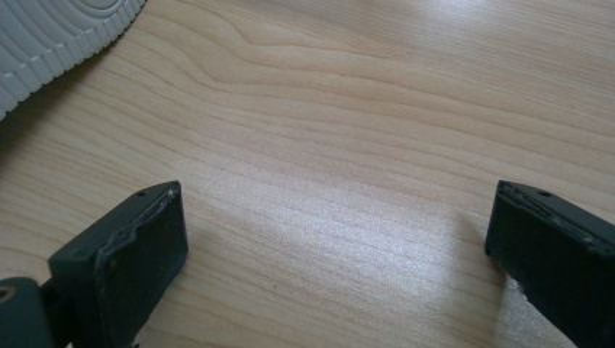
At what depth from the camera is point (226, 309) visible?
0.091 m

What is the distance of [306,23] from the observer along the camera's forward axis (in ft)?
0.475

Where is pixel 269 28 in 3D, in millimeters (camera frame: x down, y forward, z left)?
(-67, 144, 17)

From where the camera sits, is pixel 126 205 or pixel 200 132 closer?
pixel 126 205

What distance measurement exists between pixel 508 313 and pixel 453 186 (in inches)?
1.61

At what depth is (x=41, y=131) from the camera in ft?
0.391

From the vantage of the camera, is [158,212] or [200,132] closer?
[158,212]

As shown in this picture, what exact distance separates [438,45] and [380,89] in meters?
0.037

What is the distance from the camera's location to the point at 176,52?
138mm

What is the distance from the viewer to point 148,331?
8.8cm

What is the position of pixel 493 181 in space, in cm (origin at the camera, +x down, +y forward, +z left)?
(0.3, 10.8, -6.4)

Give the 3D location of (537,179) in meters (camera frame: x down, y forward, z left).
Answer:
(0.002, 0.109, -0.080)

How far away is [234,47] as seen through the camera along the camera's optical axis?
139 mm

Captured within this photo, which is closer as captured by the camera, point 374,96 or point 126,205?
point 126,205

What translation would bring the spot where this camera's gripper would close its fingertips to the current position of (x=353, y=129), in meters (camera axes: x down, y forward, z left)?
(-0.023, 0.006, -0.008)

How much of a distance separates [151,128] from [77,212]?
38 millimetres

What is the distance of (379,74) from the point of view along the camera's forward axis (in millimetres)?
130

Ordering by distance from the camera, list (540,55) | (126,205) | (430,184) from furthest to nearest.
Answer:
1. (540,55)
2. (430,184)
3. (126,205)

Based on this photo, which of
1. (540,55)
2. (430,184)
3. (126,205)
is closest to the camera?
(126,205)

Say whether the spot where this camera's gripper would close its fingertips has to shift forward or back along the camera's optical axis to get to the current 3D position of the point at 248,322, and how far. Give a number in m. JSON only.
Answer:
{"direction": "back", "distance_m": 0.023}

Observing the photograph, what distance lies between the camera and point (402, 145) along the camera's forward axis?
11.5cm

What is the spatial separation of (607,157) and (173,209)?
0.145 metres

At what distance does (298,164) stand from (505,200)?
6.3 cm

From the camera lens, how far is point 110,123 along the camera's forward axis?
12.1 cm

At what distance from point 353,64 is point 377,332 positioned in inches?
4.00

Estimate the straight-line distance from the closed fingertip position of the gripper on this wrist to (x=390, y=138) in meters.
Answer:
0.030

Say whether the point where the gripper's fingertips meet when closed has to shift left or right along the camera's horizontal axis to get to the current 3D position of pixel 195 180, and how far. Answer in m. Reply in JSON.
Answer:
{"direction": "left", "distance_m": 0.048}
